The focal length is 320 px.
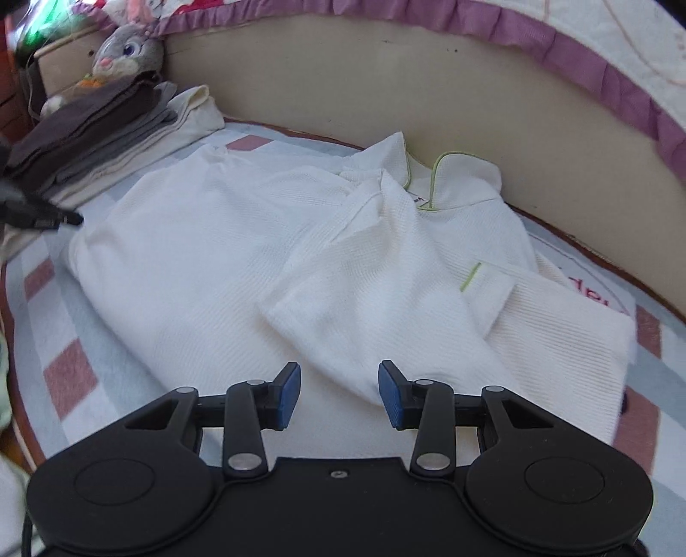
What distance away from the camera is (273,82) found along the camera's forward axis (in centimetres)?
45.6

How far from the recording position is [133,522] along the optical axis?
33 mm

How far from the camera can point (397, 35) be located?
29.8 centimetres

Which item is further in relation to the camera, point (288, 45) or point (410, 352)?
point (288, 45)

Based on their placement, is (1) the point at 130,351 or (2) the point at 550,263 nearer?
(1) the point at 130,351

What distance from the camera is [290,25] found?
35.8 centimetres

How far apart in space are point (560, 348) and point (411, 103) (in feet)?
1.118

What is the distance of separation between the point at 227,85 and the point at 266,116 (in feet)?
0.420

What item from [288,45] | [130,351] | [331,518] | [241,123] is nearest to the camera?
[331,518]

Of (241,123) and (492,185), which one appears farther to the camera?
(241,123)

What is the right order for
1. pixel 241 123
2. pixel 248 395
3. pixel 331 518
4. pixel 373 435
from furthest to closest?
pixel 241 123 > pixel 373 435 > pixel 248 395 > pixel 331 518

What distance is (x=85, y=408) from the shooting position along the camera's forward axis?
0.557ft

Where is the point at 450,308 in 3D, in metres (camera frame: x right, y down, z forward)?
(0.066, 0.008, 0.177)

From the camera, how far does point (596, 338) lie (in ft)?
0.665

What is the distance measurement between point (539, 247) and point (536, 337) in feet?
0.440

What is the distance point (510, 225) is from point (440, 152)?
0.155 meters

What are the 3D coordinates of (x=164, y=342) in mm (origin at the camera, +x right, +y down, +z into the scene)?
(-104, 29, 171)

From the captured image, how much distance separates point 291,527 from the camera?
0.040 m

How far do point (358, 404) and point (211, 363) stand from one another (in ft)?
0.271

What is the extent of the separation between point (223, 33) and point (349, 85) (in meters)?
0.313

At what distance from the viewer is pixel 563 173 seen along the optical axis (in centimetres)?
28.6

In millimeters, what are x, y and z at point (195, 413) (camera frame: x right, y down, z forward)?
(-40, 34, 80)

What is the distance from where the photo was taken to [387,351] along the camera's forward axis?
161 mm
